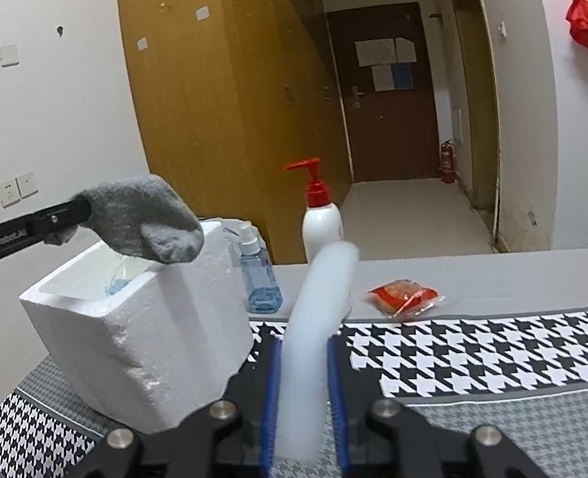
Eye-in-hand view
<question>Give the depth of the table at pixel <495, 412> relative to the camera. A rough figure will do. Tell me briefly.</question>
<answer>24 cm.</answer>
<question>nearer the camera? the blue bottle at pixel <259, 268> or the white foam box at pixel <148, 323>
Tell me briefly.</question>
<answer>It looks like the white foam box is nearer.</answer>
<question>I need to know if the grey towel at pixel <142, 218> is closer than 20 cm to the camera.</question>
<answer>Nope</answer>
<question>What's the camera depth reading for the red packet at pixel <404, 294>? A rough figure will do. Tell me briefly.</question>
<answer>About 40 cm.</answer>
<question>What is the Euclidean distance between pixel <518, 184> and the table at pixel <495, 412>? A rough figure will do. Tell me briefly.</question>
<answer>approx 165 cm</answer>
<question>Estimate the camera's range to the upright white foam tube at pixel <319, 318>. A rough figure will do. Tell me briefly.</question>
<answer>Its depth is about 13 cm.</answer>
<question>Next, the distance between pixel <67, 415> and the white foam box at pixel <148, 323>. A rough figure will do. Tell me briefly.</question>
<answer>Close to 25 cm.</answer>
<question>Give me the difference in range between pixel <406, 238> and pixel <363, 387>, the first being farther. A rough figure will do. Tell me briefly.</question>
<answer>by 228 cm</answer>
